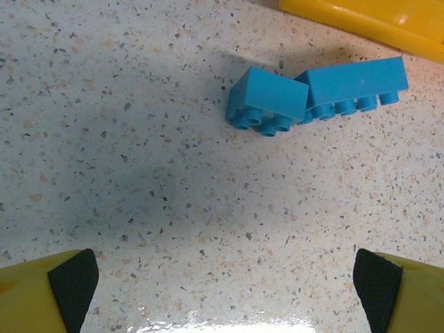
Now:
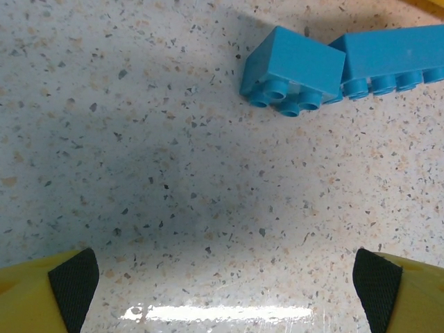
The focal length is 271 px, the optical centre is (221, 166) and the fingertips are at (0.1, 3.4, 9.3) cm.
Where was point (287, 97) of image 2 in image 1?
[262, 122]
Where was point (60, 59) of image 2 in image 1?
[76, 96]
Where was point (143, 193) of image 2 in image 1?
[146, 204]
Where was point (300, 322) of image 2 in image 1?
[285, 315]
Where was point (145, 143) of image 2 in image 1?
[146, 162]
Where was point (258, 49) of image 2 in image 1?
[239, 81]
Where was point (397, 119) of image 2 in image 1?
[364, 135]
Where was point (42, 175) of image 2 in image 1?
[62, 191]
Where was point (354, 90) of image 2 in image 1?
[320, 113]
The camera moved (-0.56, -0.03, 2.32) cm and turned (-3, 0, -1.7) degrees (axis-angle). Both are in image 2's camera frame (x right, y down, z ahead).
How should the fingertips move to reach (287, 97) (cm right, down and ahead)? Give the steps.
Match in image 1: (262, 122)
Lens distortion: small
With the camera's turn undone = (262, 122) rotated by (3, 0, 1.7) degrees = (264, 109)
Parallax in x = 264 − 287 = -23 px
Pixels from centre = 264 − 221 = 43 px
Depth = (focal length × move right − pixels from centre × move ahead) / parallax = (271 × (-0.56) − 43 × 2.32) / (-23) = (-151.76 − 99.76) / (-23) = -251.52 / (-23) = 10.9 cm
Right of the camera = (x − centre x) × depth / focal length = (287 − 221) × 10.9 / 271 = 2.7 cm
Down from the camera = (y − centre y) × depth / focal length = (97 − 166) × 10.9 / 271 = -2.8 cm
Offset = (right, down, depth) − fingertips = (2.7, -2.8, 10.9) − (0.1, 3.4, 9.3) = (2.6, -6.2, 1.6) cm
Would closing now pinch that exact spot? no
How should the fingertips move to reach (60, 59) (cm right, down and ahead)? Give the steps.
Match in image 1: (76, 96)
Lens distortion: small
With the camera's turn undone = (76, 96) rotated by (3, 0, 1.7) degrees = (76, 76)
Parallax in y = 76 − 59 = 17 px
Pixels from centre = 76 − 166 = -90 px
Depth = (focal length × move down − pixels from centre × move ahead) / parallax = (271 × (-0.03) − (-90) × 2.32) / 17 = (-8.13 − (-208.8)) / 17 = 200.67 / 17 = 11.8 cm
Right of the camera ≈ -7.2 cm
Down from the camera ≈ -4.7 cm
Offset = (right, down, depth) − fingertips = (-7.2, -4.7, 11.8) − (0.1, 3.4, 9.3) = (-7.3, -8.1, 2.5) cm
Would closing now pinch that exact spot? no
